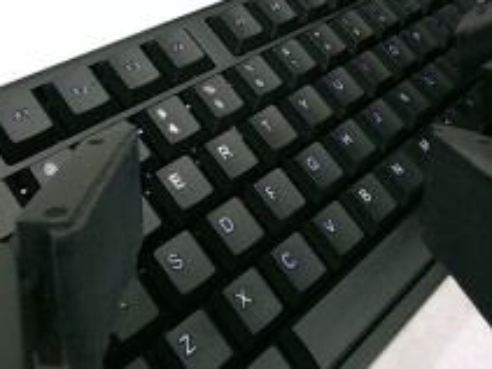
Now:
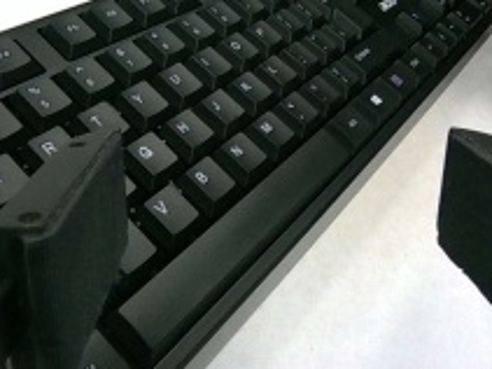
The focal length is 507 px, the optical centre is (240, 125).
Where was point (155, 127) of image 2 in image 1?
[317, 135]
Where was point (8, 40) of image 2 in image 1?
[180, 31]
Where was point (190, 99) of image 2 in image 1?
[350, 107]
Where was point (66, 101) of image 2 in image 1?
[238, 103]
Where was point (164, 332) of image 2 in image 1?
[332, 355]
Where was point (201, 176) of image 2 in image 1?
[364, 194]
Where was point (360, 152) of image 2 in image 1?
out of view
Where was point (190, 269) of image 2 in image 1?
[354, 292]
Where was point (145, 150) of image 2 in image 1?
[312, 162]
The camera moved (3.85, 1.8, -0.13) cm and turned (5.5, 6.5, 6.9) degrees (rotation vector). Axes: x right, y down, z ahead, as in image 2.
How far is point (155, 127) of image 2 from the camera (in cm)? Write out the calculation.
Same point in image 1: (317, 135)
Lens distortion: small
Corrected for the turn = (317, 135) rotated by (-5.5, -6.5, -6.9) degrees = (263, 178)
Parallax in x = 263 − 155 = 108 px
Pixels from centre = 263 − 240 = 23 px
Depth = (focal length × move right − pixels from centre × move ahead) / parallax = (507 × 3.85 − 23 × (-0.13)) / 108 = (1951.95 − (-2.99)) / 108 = 1954.94 / 108 = 18.1 cm
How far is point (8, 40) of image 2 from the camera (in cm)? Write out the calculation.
Same point in image 1: (180, 31)
Lens distortion: small
Corrected for the turn = (180, 31) rotated by (-5.5, -6.5, -6.9) degrees = (114, 90)
Parallax in x = 114 − 8 = 106 px
Pixels from centre = 114 − 240 = -126 px
Depth = (focal length × move right − pixels from centre × move ahead) / parallax = (507 × 3.85 − (-126) × (-0.13)) / 106 = (1951.95 − 16.38) / 106 = 1935.57 / 106 = 18.3 cm
